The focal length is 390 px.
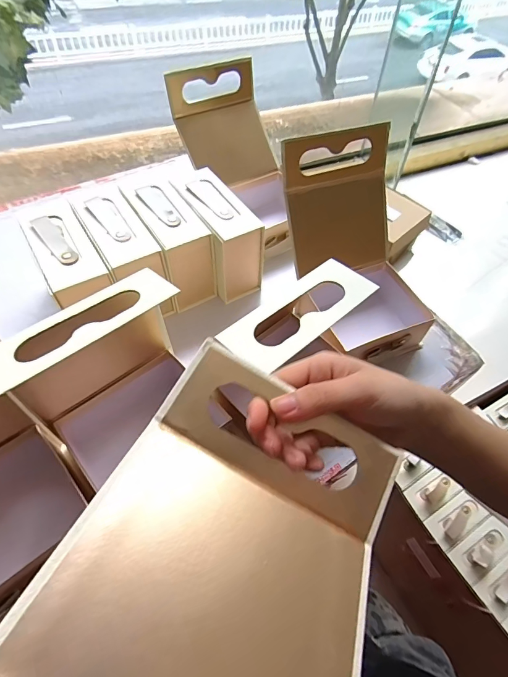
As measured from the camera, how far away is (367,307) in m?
0.532

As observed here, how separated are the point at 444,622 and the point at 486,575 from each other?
21.4cm

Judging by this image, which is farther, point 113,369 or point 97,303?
point 113,369

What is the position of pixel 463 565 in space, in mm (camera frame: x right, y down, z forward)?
(379, 410, 684)

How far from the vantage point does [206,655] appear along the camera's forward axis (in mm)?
160

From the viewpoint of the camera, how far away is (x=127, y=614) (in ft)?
0.522

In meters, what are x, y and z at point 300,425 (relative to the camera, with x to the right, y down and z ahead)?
(0.029, 0.054, 0.239)

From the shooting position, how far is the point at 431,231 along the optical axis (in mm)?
1761

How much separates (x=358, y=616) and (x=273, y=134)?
2.208 meters

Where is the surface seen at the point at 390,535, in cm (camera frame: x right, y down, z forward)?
(29.1, 41.8, 81.0)

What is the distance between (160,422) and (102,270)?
264 mm

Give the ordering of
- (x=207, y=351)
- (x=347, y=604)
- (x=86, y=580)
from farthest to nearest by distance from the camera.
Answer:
(x=207, y=351), (x=347, y=604), (x=86, y=580)

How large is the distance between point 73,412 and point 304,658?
1.035 feet

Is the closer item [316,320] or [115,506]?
[115,506]

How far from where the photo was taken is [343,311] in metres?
0.315

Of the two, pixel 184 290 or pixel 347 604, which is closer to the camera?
pixel 347 604

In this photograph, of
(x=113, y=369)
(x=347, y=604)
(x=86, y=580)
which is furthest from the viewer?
(x=113, y=369)

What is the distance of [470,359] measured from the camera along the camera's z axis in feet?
1.601

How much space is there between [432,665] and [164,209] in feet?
2.080

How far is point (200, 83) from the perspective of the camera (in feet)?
1.811

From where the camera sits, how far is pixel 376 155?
1.481 ft

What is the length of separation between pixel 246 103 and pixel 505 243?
173.5cm

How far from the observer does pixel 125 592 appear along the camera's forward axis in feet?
0.533
